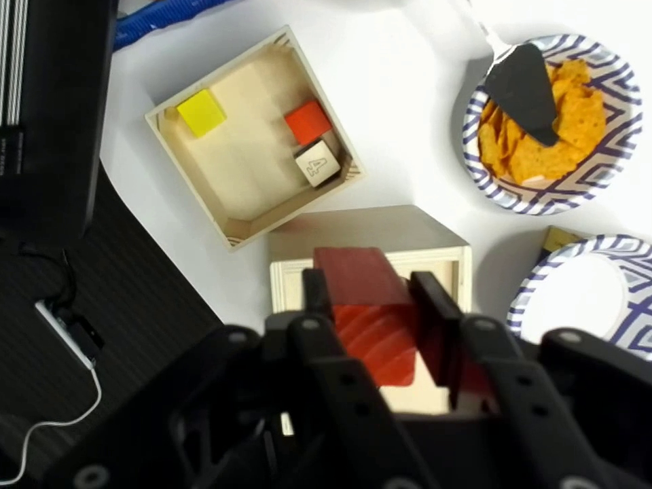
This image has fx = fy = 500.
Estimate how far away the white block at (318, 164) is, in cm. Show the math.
True size ≈ 3.2 cm
Endpoints: (307, 148), (328, 178)
Apparent size = √((328 − 307)² + (178 − 148)²) = 37 px
Distance from the camera = focal length × true size / apparent size = 500 × 3.2 / 37 = 43.2 cm
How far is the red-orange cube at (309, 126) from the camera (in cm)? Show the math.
True size ≈ 2.9 cm
Endpoints: (299, 108), (317, 138)
Apparent size = √((317 − 299)² + (138 − 108)²) = 35 px
Distance from the camera = focal length × true size / apparent size = 500 × 2.9 / 35 = 41.4 cm
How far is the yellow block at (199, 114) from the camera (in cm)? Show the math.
True size ≈ 3.0 cm
Endpoints: (186, 123), (216, 103)
Apparent size = √((216 − 186)² + (123 − 103)²) = 36 px
Distance from the camera = focal length × true size / apparent size = 500 × 3.0 / 36 = 41.7 cm
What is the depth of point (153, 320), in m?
1.378
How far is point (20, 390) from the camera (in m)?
1.438
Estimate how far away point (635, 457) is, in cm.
10.3
